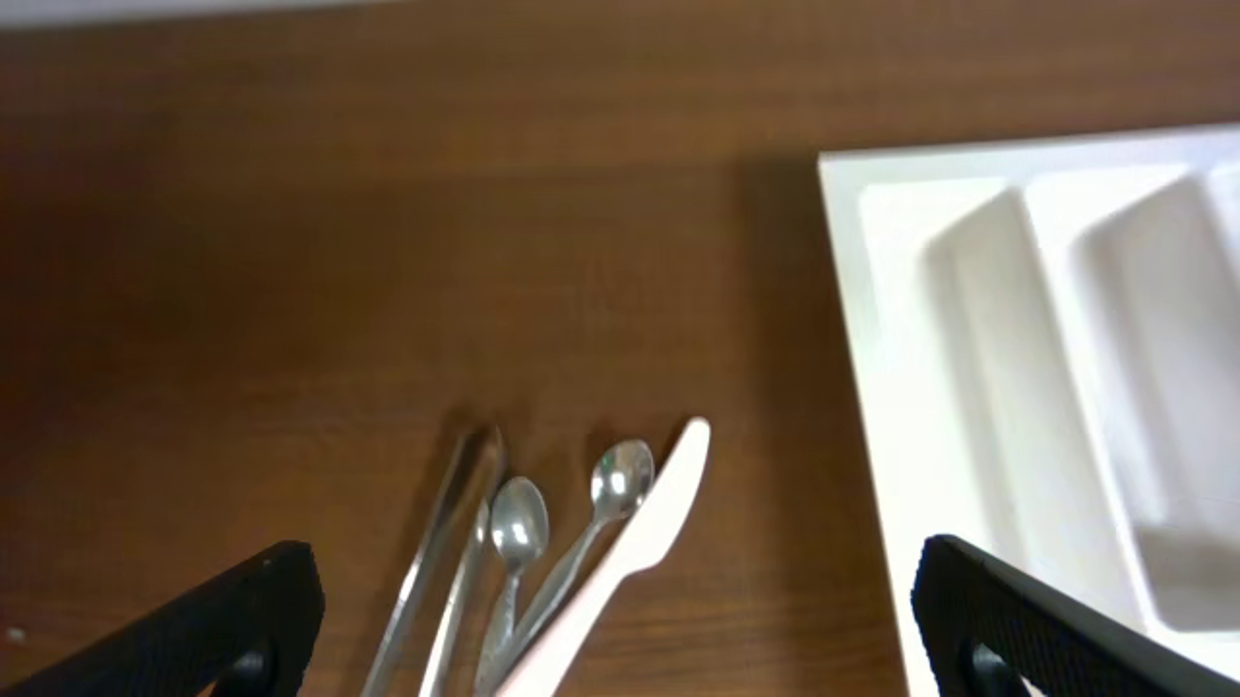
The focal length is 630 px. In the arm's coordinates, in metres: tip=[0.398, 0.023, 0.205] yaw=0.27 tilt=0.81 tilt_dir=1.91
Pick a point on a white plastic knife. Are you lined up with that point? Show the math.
White plastic knife: pixel (644, 543)
Where the gripper would land if it went straight down: (649, 578)
Offset right in the picture ≈ -0.002 m
Offset up in the picture ≈ 0.015 m
Picture right, in the arm's axes = (cos(yaw), sin(yaw)) = (cos(0.27), sin(0.27)) = (0.964, 0.267)
Picture up, in the arm's axes = (-sin(yaw), cos(yaw)) = (-0.267, 0.964)
Move = offset right * picture right + offset up * picture up = -0.002 * (0.964, 0.267) + 0.015 * (-0.267, 0.964) = (-0.006, 0.014) m
New position = tip + move = (0.398, 0.023) + (-0.006, 0.014) = (0.392, 0.037) m
Length of the move = sqrt((-0.006)^2 + 0.014^2) = 0.015 m
Lined up (within 0.02 m)? 0.015 < 0.02, so yes
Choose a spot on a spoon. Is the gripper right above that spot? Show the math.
Spoon: pixel (518, 510)
Where the gripper would land if it went straight down: (649, 578)
Offset right in the picture ≈ -0.059 m
Offset up in the picture ≈ 0.029 m
Picture right, in the arm's axes = (cos(yaw), sin(yaw)) = (cos(0.27), sin(0.27)) = (0.964, 0.267)
Picture up, in the arm's axes = (-sin(yaw), cos(yaw)) = (-0.267, 0.964)
Move = offset right * picture right + offset up * picture up = -0.059 * (0.964, 0.267) + 0.029 * (-0.267, 0.964) = (-0.065, 0.012) m
New position = tip + move = (0.398, 0.023) + (-0.065, 0.012) = (0.333, 0.035) m
Length of the move = sqrt((-0.065)^2 + 0.012^2) = 0.066 m
Lined up (within 0.02 m)? 0.066 >= 0.02, so no
